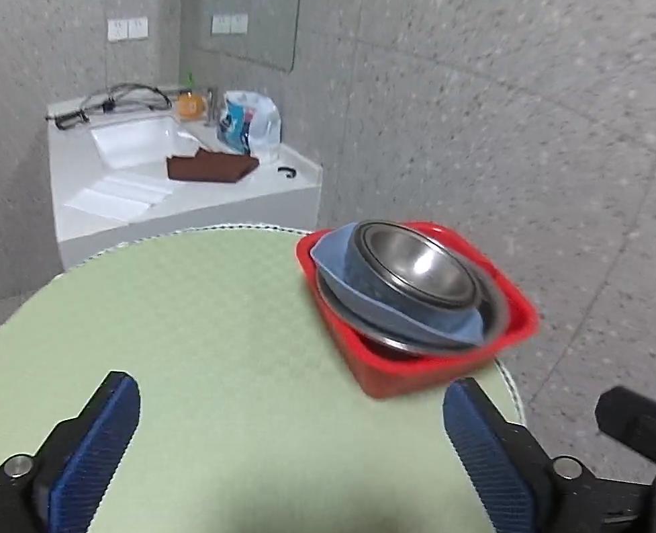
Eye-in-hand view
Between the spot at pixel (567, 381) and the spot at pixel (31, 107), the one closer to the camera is the spot at pixel (567, 381).
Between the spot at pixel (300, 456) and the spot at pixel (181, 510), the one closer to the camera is the spot at pixel (181, 510).
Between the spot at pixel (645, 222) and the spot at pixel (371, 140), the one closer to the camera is the spot at pixel (645, 222).
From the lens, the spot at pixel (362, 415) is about 372 millimeters away.
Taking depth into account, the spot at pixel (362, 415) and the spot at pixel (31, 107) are 1332 millimeters apart.
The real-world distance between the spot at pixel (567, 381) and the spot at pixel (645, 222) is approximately 258 millimeters.
